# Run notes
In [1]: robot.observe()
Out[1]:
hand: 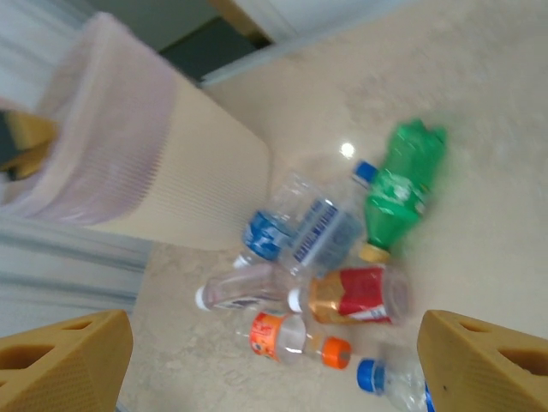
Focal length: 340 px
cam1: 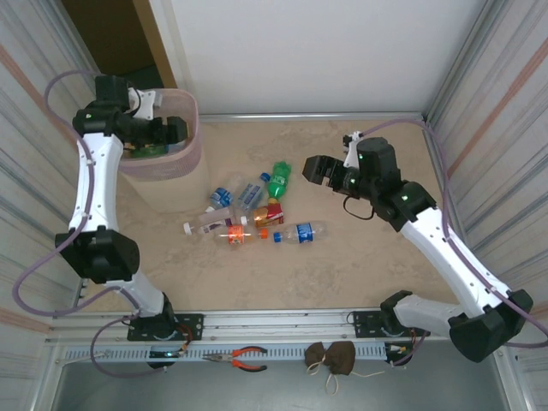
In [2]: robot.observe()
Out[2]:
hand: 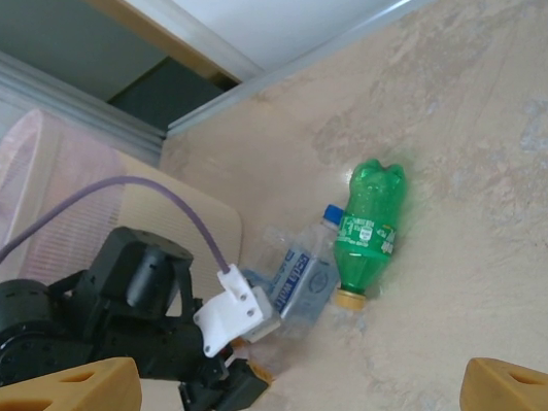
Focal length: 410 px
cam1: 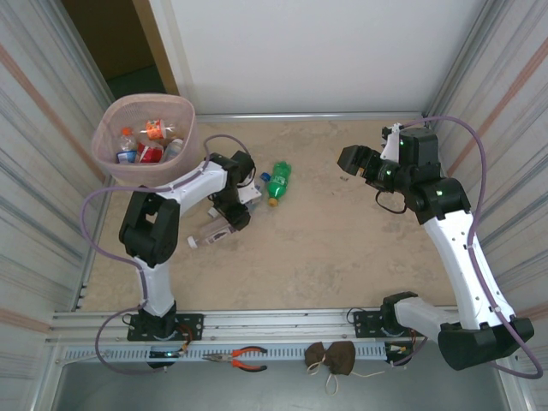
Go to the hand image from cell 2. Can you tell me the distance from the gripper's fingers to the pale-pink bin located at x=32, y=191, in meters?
0.395
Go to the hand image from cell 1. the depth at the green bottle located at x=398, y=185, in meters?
0.341
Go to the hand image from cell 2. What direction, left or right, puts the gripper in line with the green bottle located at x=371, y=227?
right
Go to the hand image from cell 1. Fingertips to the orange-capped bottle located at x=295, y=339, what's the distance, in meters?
0.326
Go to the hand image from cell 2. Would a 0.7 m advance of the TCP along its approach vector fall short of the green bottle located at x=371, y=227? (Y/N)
N.
